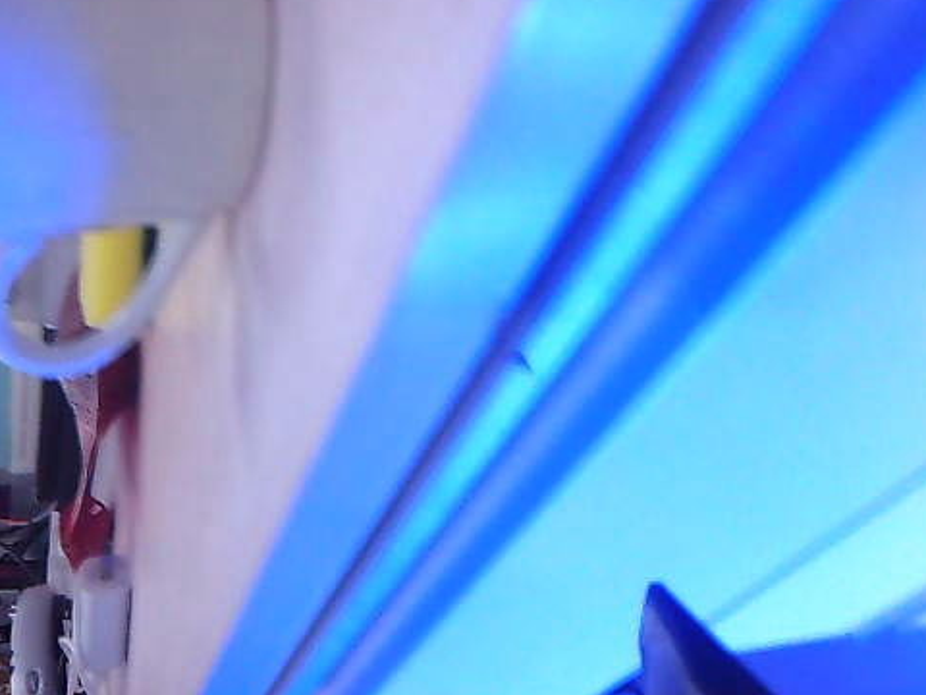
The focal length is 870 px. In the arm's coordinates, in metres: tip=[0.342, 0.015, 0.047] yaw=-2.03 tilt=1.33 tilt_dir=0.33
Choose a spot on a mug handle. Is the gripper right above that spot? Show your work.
Mug handle: at (110, 271)
Going straight down, the gripper lands at: (530, 578)
Offset right in the picture ≈ -0.350 m
Offset up in the picture ≈ 0.089 m
Picture right, in the arm's axes = (cos(yaw), sin(yaw)) = (cos(-2.03), sin(-2.03)) = (-0.443, -0.896)
Picture up, in the arm's axes = (-sin(yaw), cos(yaw)) = (0.896, -0.443)
Move = offset right × picture right + offset up × picture up = -0.350 × (-0.443, -0.896) + 0.089 × (0.896, -0.443) = (0.235, 0.274) m
New position = tip + move = (0.342, 0.015) + (0.235, 0.274) = (0.577, 0.289) m
Length of the move = √(0.235² + 0.274²) = 0.361 m
Lined up (within 0.02 m)? 0.361 ≥ 0.02, so no
